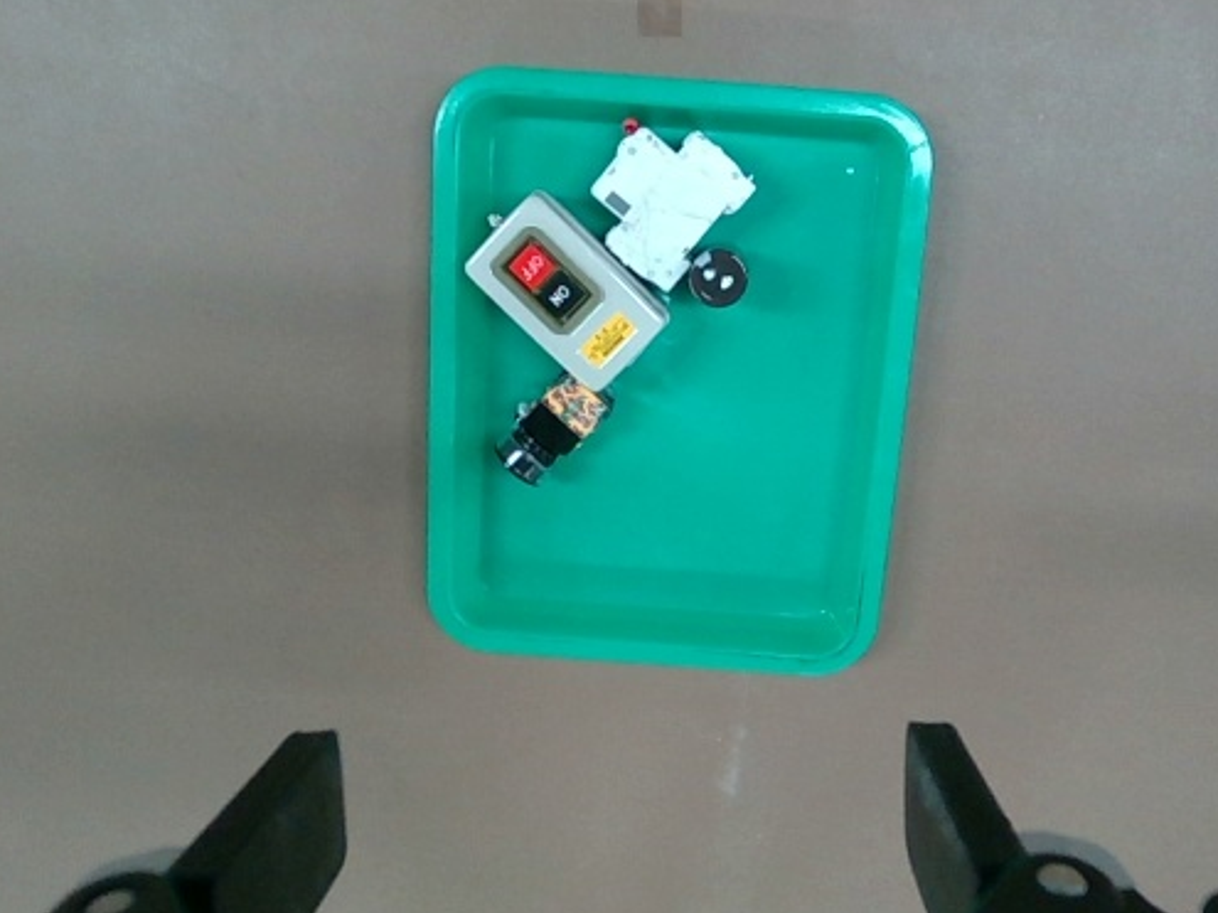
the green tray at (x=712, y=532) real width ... 10.3 in
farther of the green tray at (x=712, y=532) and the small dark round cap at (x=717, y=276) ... the green tray
